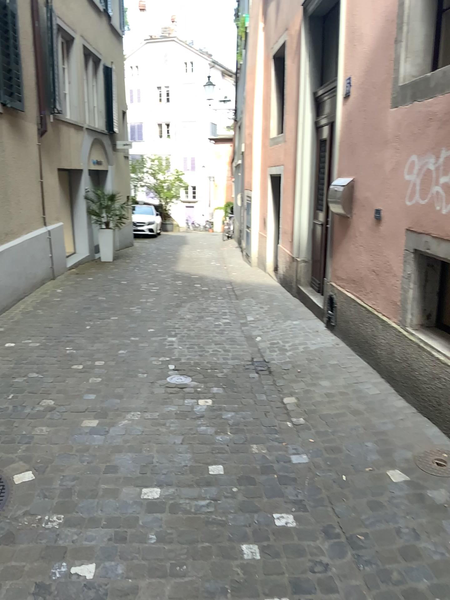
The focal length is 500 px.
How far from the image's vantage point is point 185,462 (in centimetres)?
266

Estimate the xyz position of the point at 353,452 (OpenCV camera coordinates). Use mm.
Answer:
(714, 874, 2752)

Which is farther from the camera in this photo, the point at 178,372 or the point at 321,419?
the point at 178,372

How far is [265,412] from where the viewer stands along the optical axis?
328 centimetres

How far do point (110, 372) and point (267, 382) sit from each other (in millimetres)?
1216

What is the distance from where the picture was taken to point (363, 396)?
11.3ft

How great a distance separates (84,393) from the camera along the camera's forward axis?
347 cm

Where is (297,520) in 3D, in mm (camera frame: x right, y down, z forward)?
(327, 1008, 2223)

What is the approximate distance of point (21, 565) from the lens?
1909mm

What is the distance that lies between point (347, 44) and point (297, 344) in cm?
280

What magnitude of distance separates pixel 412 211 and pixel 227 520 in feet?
7.30

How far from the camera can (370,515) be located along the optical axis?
2.24 meters

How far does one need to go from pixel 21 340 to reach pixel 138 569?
3.17 m

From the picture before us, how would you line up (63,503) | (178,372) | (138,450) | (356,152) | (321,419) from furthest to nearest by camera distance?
(356,152), (178,372), (321,419), (138,450), (63,503)

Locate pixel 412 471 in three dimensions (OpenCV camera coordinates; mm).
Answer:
(956, 901, 2537)

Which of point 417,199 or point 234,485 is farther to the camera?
point 417,199

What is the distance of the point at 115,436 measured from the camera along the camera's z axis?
2.90 meters

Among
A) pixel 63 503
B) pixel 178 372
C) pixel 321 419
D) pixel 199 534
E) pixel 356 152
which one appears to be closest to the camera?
pixel 199 534

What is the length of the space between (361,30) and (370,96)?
2.24 feet

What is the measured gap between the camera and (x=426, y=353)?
312 cm

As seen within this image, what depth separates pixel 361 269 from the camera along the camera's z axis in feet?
14.0

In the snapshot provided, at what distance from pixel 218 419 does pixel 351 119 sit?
2964mm
